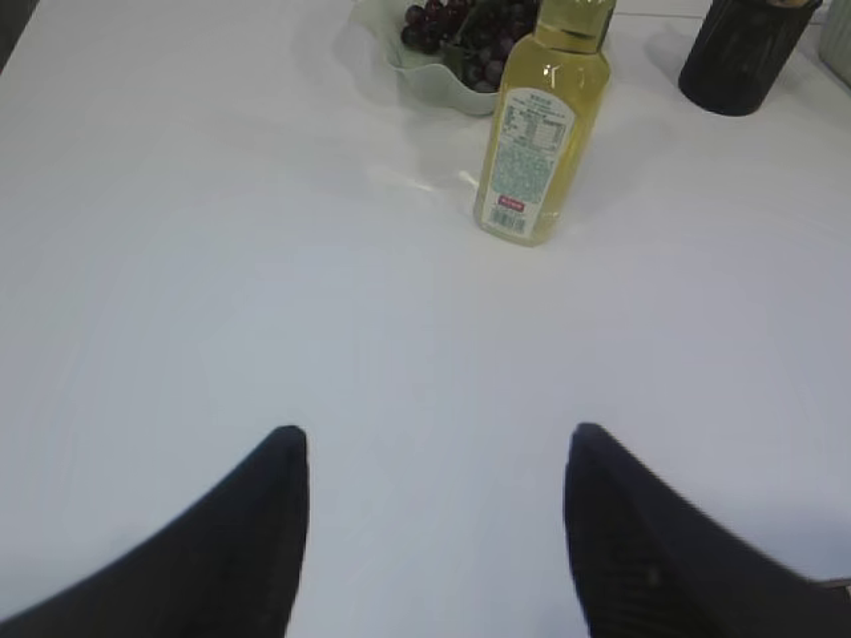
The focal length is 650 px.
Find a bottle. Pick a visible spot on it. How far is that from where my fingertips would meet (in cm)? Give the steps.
Where the fingertips would meet: pixel (437, 469), depth ≈ 12.0 cm
Bottle: pixel (556, 73), depth ≈ 35.8 cm
Ahead = object depth - fingertip depth = 35.8 - 12.0 = 23.8 cm
Right of the fingertips ≈ 6.9 cm
Down from the fingertips ≈ -15.3 cm
Straight-line distance = sqrt(ahead^2 + right^2 + down^2) = sqrt(23.8^2 + 6.9^2 + (-15.3)^2) = 29.1 cm
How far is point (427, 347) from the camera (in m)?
0.406
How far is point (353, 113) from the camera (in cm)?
54.2
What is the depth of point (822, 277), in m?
0.476
